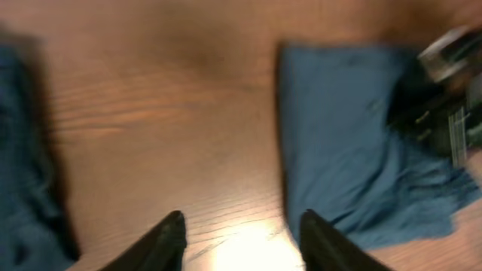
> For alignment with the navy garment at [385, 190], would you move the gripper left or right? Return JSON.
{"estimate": "right"}
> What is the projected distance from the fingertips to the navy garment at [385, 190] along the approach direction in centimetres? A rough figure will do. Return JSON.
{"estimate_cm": 21}
